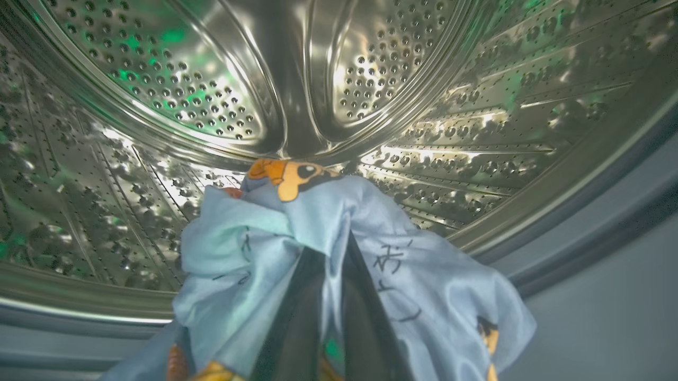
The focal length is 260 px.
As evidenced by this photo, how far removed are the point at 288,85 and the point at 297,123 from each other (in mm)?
59

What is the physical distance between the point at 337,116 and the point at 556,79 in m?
0.253

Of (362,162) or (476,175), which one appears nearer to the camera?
(476,175)

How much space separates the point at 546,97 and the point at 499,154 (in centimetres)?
6.5

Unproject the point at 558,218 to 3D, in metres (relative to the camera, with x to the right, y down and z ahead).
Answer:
(0.107, 0.017, 0.122)

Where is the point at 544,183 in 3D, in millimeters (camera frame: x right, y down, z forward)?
(113, 0, 139)

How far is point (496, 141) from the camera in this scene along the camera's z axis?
0.270 meters

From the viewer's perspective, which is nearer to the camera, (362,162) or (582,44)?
(582,44)

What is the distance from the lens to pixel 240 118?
0.370 meters

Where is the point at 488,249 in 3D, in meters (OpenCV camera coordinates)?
(0.084, 0.037, 0.142)

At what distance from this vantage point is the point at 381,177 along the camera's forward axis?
1.202 feet

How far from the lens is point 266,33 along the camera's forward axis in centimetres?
28.6

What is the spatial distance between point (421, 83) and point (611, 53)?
199 mm

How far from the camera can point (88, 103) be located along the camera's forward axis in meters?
0.286

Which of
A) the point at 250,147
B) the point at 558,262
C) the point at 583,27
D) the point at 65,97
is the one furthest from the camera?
the point at 250,147

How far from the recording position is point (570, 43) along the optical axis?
0.215 meters

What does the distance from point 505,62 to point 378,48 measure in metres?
0.149

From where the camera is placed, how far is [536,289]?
0.118 meters

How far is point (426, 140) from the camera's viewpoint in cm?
34.3

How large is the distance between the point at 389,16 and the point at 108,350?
386mm

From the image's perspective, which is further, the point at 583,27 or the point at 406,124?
the point at 406,124

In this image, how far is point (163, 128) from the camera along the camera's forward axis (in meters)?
0.345

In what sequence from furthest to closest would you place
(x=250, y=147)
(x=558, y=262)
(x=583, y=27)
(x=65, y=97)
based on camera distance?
1. (x=250, y=147)
2. (x=65, y=97)
3. (x=583, y=27)
4. (x=558, y=262)
